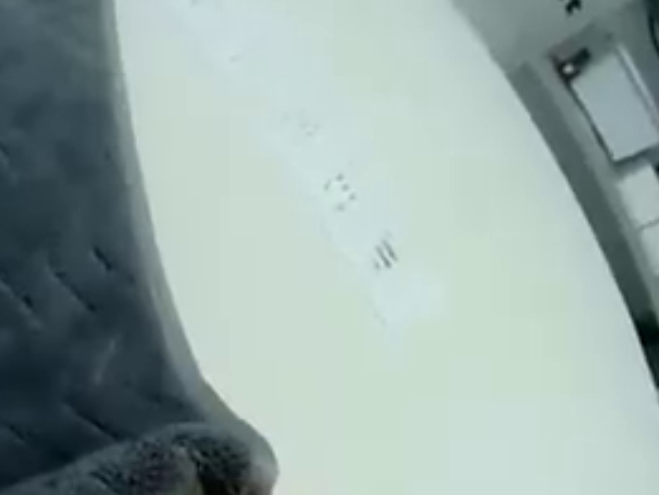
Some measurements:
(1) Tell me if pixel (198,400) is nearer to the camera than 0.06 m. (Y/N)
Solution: N
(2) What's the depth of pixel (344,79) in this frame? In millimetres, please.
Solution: roughly 355 mm
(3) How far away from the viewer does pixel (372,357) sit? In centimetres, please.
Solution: roughly 25.4 cm
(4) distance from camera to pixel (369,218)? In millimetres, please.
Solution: roughly 302 mm
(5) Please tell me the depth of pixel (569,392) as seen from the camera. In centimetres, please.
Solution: roughly 44.9 cm
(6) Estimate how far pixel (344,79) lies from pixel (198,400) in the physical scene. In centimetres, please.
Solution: roughly 26.4 cm
